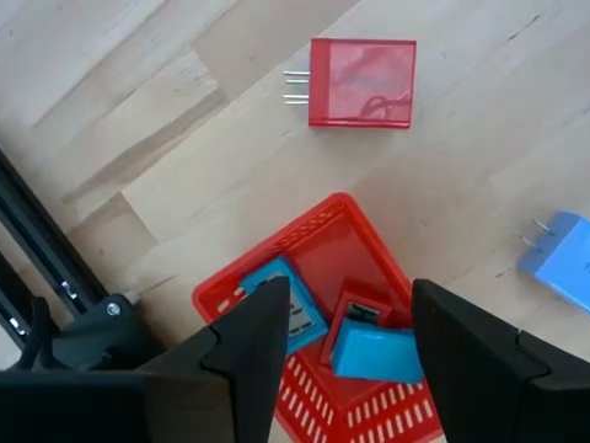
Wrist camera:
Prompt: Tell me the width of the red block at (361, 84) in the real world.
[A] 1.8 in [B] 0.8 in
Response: A

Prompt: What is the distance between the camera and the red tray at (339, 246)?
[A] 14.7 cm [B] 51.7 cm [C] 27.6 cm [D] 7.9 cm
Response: C

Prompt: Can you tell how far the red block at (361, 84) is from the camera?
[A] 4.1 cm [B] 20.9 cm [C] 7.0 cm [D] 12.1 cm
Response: B

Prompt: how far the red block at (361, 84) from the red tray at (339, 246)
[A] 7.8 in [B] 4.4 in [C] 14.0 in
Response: B

